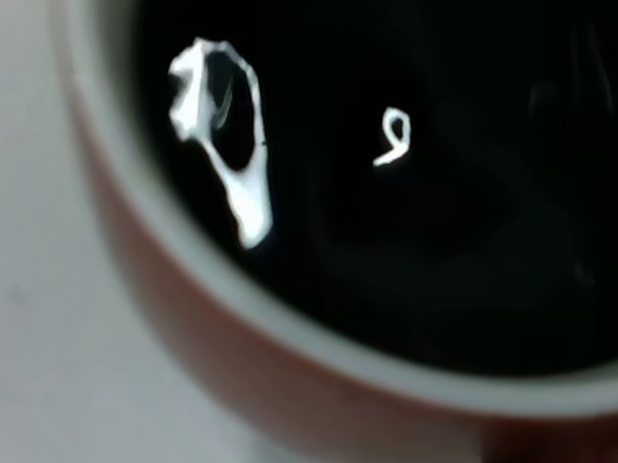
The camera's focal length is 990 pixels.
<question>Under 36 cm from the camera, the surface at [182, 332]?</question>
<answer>Yes.</answer>
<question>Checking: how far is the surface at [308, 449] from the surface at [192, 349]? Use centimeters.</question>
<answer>2.7 cm.</answer>
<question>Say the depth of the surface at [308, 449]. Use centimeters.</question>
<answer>17.4 cm.</answer>
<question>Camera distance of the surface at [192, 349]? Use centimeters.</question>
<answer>17.4 cm.</answer>
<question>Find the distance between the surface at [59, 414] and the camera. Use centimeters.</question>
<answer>17.2 cm.</answer>
